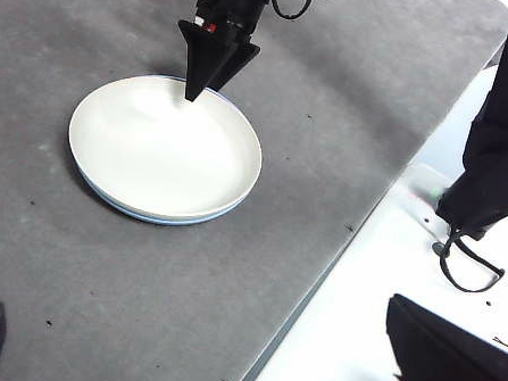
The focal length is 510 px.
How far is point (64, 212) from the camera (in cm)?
50.2
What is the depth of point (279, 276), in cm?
51.0
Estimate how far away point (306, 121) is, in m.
0.644
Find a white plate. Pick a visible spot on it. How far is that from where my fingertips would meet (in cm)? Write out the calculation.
Where the fingertips would meet: at (202, 311), depth ≈ 12.3 cm
White plate: at (173, 160), depth ≈ 55.2 cm
Forward = object depth - fingertip depth = 55.2 - 12.3 = 42.9 cm
Right of the fingertips ≈ -2.8 cm
Down from the fingertips ≈ -5.8 cm
Total distance = sqrt(forward^2 + right^2 + down^2) = sqrt(42.9^2 + (-2.8)^2 + (-5.8)^2) = 43.4 cm
